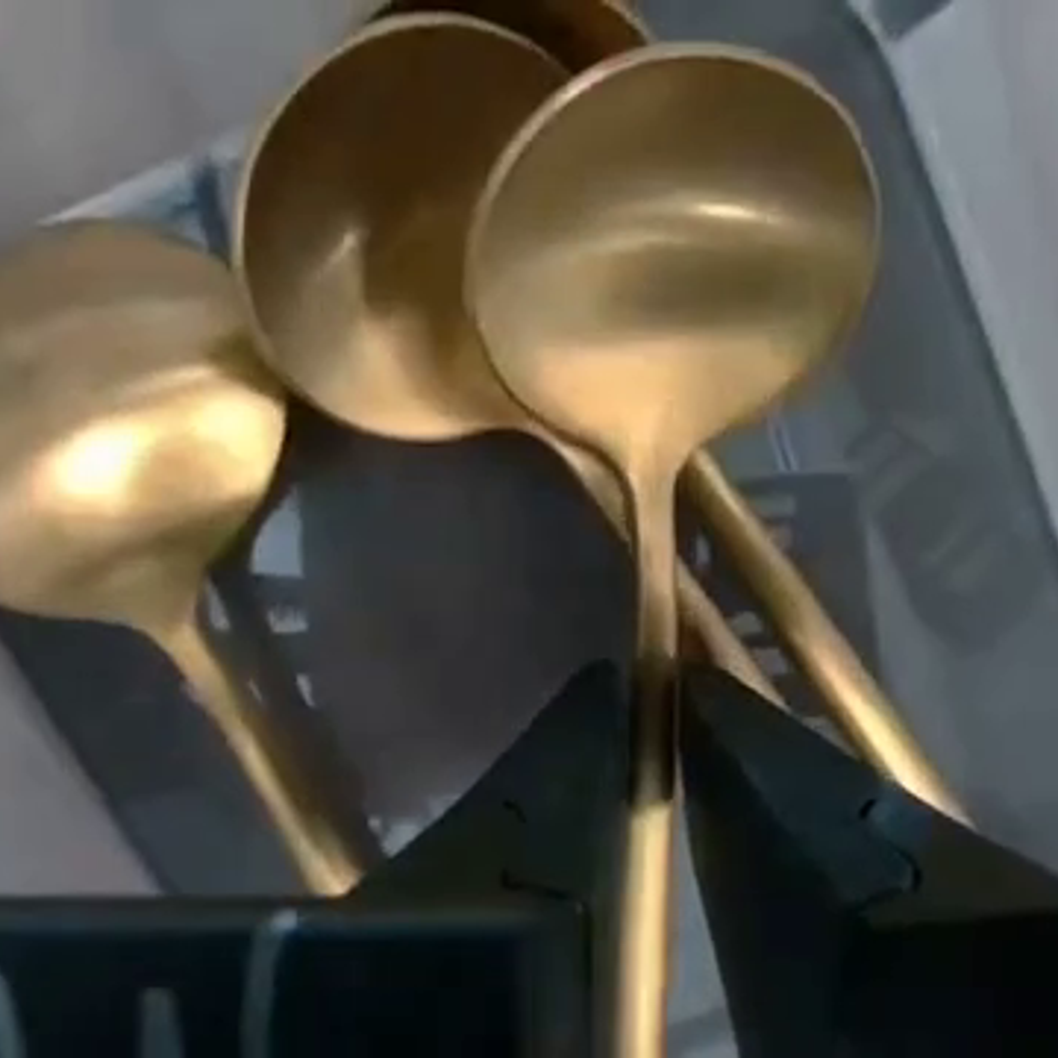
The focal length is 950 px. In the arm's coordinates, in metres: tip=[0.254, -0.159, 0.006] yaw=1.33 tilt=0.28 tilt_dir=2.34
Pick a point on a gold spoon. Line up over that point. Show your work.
Gold spoon: at (665, 251)
Where the gripper would land: (631, 658)
Offset right in the picture ~ -0.001 m
Offset up in the picture ~ 0.048 m
Picture right, in the arm's axes = (cos(yaw), sin(yaw)) = (cos(1.33), sin(1.33)) = (0.238, 0.971)
Picture up, in the arm's axes = (-sin(yaw), cos(yaw)) = (-0.971, 0.238)
Move = offset right * picture right + offset up * picture up = -0.001 * (0.238, 0.971) + 0.048 * (-0.971, 0.238) = (-0.047, 0.010) m
Goal = tip + move = (0.254, -0.159) + (-0.047, 0.010) = (0.207, -0.149) m
Distance to move = sqrt((-0.047)**2 + 0.010**2) = 0.048 m
Lined up before moving (within 0.02 m)? 0.048 >= 0.02, so no
